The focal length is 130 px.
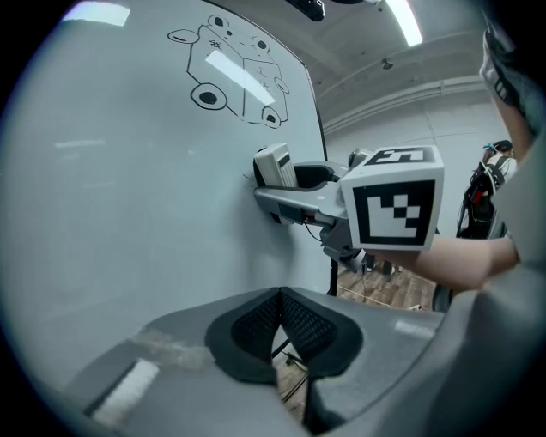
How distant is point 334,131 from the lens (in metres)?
2.082

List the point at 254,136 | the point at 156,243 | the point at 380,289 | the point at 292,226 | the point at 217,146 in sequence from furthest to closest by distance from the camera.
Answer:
the point at 380,289
the point at 292,226
the point at 254,136
the point at 217,146
the point at 156,243

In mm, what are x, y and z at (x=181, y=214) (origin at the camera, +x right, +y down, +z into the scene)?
(-94, -5, 118)

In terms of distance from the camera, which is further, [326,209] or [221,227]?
[221,227]

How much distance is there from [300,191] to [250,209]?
0.248ft

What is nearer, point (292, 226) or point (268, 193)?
point (268, 193)

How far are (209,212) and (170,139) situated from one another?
0.302 feet

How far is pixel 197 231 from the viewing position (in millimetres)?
129

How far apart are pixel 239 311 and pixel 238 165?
6.45 inches

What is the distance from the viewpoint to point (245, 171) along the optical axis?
17.3 centimetres

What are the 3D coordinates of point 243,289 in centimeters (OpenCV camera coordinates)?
(-4.2, 10.0, 16.6)

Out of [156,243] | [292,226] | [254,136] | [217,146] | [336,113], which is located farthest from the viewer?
[336,113]

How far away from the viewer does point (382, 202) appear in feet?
0.221

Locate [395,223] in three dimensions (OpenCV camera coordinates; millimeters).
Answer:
(83, 3, 68)

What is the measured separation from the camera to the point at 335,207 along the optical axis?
10.7 cm

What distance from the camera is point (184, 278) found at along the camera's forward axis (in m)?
0.115

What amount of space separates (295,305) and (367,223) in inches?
3.09

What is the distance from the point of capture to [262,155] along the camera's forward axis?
5.62 inches

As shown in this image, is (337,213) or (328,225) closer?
(337,213)

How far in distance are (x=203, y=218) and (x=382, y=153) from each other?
0.617 ft

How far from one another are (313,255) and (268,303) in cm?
24.7

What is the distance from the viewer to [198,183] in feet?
0.428

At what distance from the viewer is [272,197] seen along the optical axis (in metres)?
0.147
